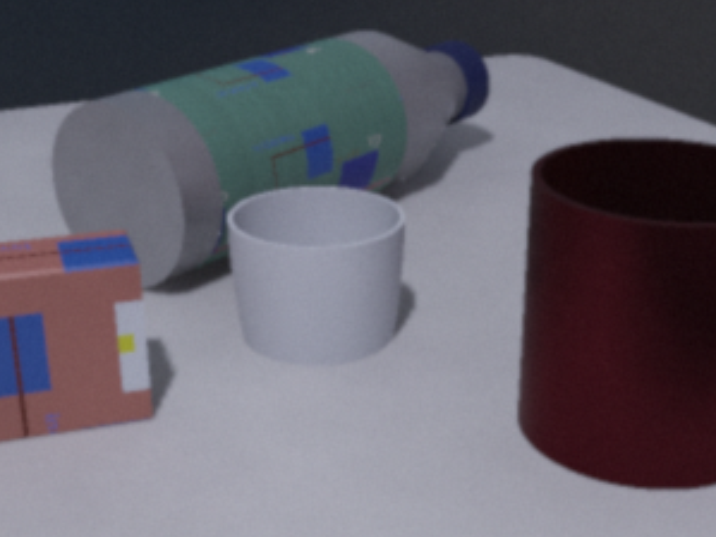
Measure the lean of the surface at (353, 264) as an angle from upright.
2°

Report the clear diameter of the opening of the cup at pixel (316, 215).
0.04 metres

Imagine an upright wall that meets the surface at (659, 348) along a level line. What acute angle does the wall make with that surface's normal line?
90°

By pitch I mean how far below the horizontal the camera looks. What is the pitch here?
23°

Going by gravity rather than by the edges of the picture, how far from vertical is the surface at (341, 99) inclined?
37°

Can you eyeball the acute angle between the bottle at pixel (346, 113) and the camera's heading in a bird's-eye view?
38°

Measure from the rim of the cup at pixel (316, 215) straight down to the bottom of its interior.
0.03 metres

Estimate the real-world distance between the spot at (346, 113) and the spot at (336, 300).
0.10 metres

